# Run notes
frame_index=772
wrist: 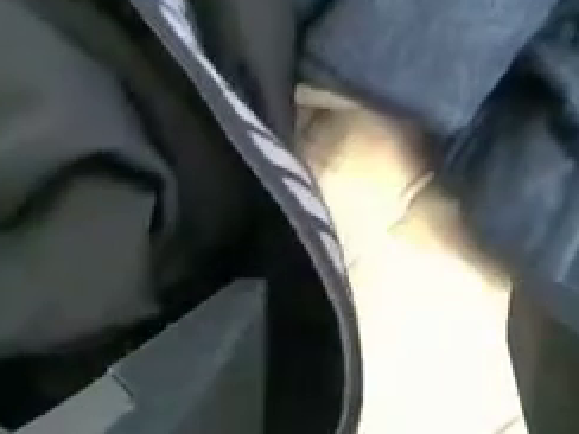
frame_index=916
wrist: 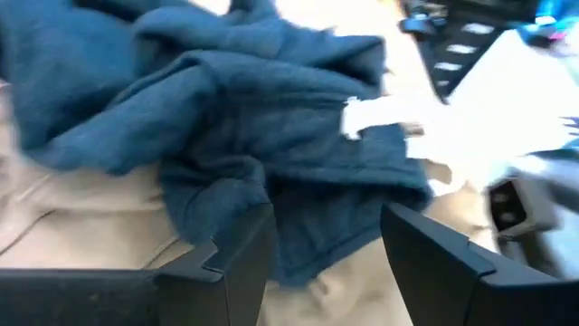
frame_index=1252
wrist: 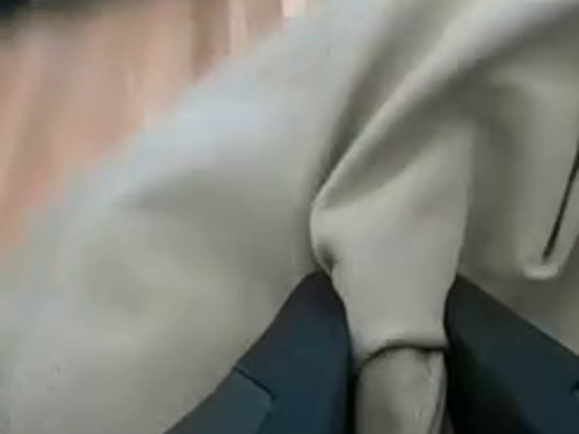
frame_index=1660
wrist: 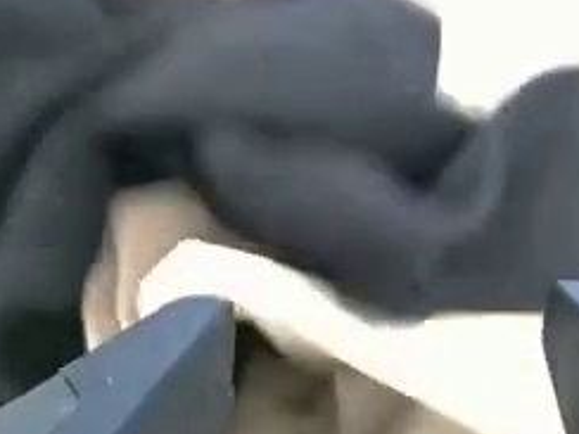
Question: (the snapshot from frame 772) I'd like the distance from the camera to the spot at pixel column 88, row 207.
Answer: ~14.4cm

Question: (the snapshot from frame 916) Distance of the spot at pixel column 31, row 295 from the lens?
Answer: ~3.7cm

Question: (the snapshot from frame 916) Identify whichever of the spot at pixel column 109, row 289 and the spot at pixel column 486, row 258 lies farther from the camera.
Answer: the spot at pixel column 486, row 258

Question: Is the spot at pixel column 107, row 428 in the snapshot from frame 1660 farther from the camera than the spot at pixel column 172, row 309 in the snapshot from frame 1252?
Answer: no

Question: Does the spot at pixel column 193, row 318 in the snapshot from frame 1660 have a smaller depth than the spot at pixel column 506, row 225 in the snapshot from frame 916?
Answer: yes

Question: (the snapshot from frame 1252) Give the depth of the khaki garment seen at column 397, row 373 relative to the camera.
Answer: ~8.6cm

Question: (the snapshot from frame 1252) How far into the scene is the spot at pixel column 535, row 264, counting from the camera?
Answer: ~11.4cm

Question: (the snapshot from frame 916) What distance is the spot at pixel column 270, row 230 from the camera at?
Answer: ~9.7cm

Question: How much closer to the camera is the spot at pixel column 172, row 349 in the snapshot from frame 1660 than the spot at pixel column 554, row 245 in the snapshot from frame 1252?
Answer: 3.6cm

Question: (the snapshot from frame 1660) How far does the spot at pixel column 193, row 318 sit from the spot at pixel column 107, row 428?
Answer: ~2.6cm

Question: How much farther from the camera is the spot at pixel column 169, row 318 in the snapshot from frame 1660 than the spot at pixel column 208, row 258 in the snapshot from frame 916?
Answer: 2.6cm

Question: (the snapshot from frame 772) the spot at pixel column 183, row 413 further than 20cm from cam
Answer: no

